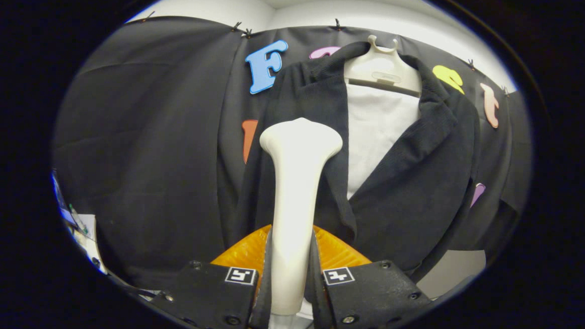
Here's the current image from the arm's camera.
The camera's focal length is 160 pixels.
Looking through the camera, point <237, 216> is about 0.337 metres away.
The nearer to the camera, of point <209, 189> and point <168, 205>, is point <168, 205>.
The z-distance from the camera to point <307, 100> is 0.229 metres.
Taking depth into account, point <237, 216> and point <296, 261> are 0.275 metres apart.
The depth of point <296, 261> is 0.099 metres.
From the lens, point <177, 109> is about 0.558 metres away.
